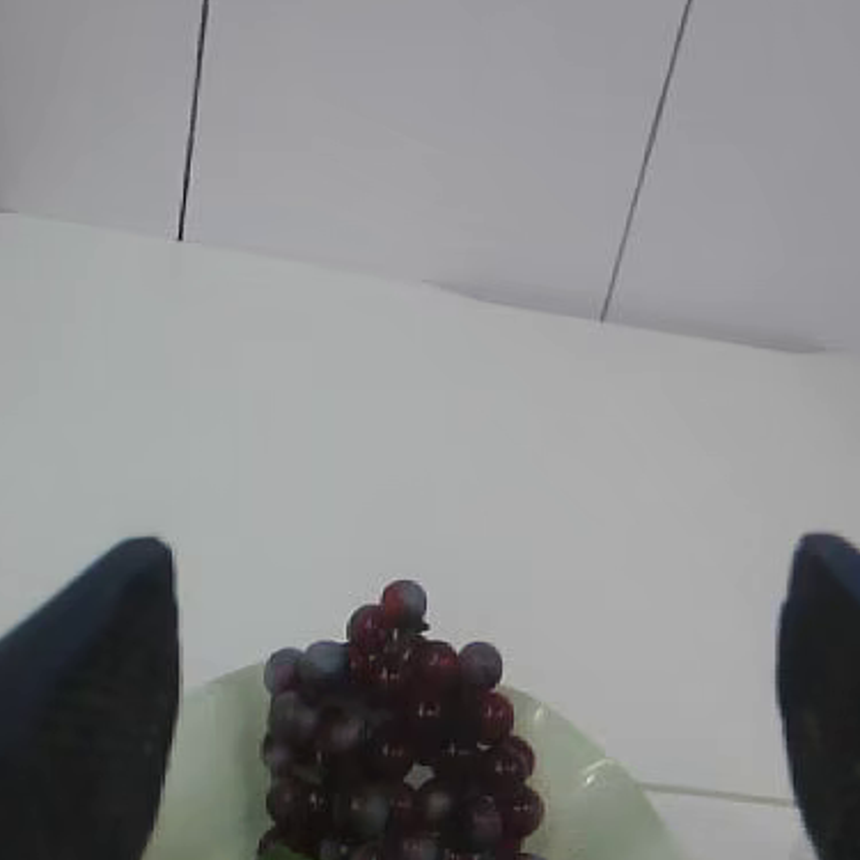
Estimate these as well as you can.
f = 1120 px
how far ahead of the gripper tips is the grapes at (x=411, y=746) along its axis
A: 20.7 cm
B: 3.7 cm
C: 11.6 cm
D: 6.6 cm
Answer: A
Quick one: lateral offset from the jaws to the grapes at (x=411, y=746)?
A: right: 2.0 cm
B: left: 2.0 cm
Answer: B
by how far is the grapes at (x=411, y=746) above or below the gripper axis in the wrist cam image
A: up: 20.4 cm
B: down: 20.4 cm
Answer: B
